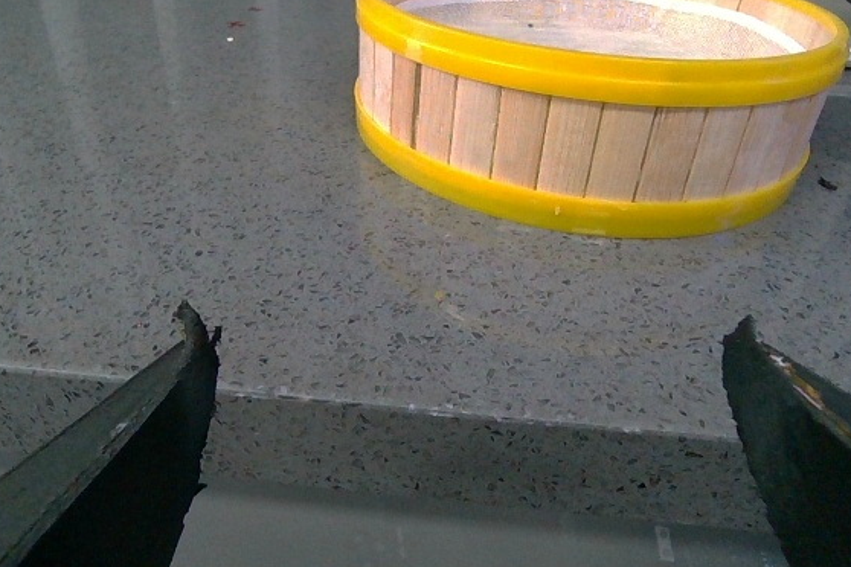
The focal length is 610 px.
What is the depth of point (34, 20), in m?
0.447
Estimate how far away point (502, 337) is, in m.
0.184
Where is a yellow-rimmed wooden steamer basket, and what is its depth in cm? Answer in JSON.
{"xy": [565, 133], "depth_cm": 21.3}
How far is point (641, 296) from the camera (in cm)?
20.3
